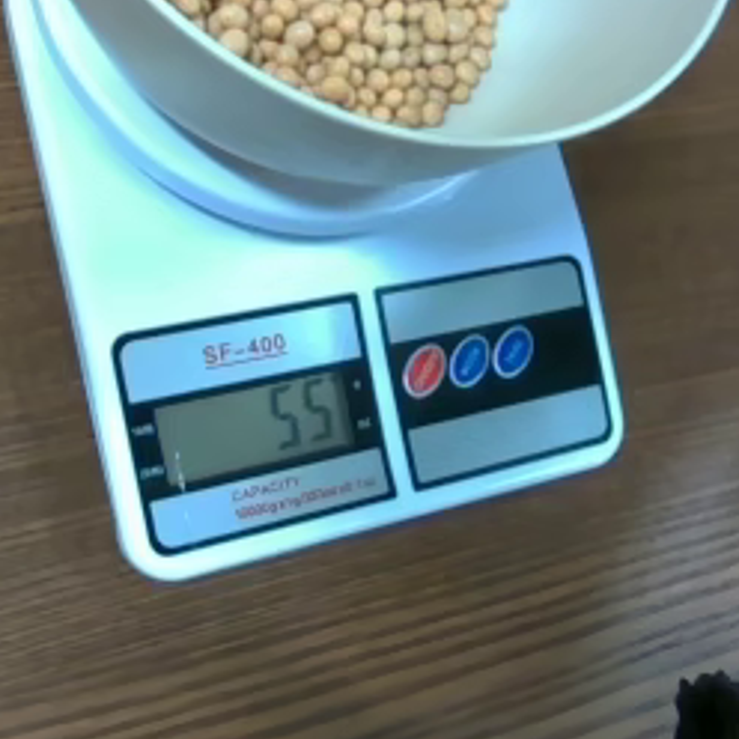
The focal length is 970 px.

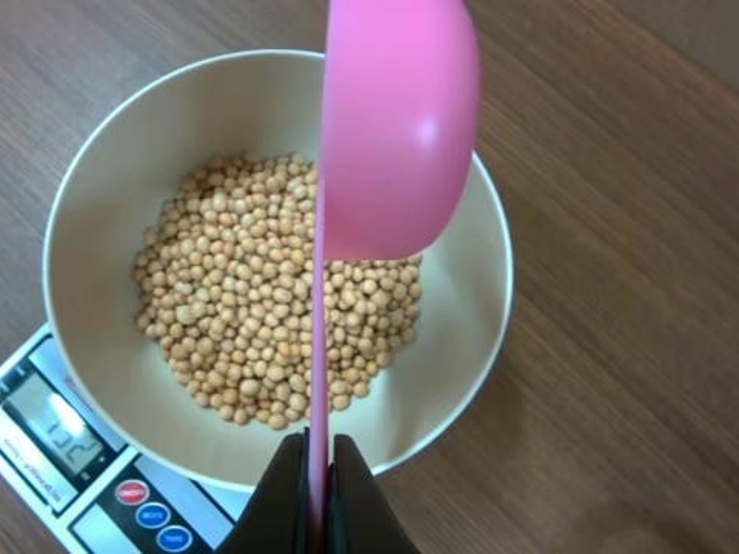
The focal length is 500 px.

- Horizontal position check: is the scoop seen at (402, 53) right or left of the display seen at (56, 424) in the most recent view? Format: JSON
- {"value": "right"}
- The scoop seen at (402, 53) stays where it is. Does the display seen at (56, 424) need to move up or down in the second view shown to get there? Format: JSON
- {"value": "up"}
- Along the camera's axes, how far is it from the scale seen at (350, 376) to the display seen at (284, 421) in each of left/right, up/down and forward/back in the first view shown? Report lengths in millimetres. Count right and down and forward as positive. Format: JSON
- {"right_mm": -18, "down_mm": 12, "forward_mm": -7}
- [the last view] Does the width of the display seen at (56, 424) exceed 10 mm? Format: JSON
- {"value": true}
